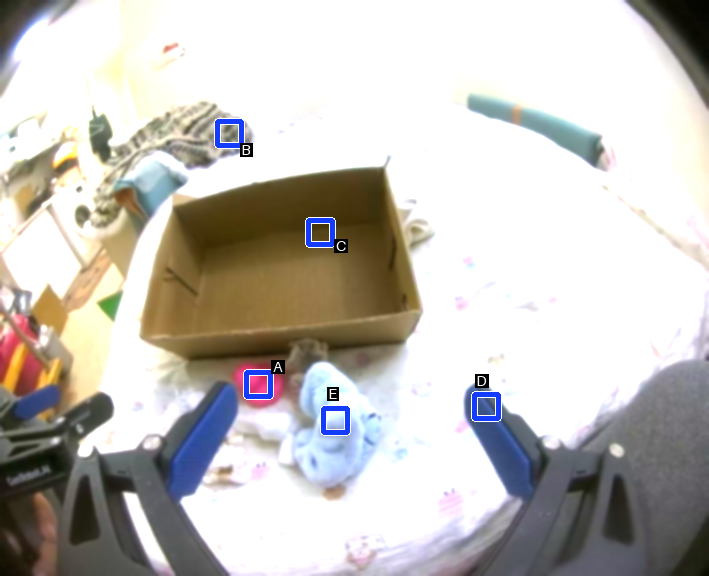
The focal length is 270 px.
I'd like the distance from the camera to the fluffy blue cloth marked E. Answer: ~16.9 cm
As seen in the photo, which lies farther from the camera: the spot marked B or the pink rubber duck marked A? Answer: the spot marked B
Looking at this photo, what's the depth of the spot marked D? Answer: ~8.6 cm
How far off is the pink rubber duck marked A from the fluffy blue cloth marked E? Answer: ~11.2 cm
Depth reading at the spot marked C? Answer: ~37.8 cm
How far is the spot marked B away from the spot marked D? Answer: ~119.4 cm
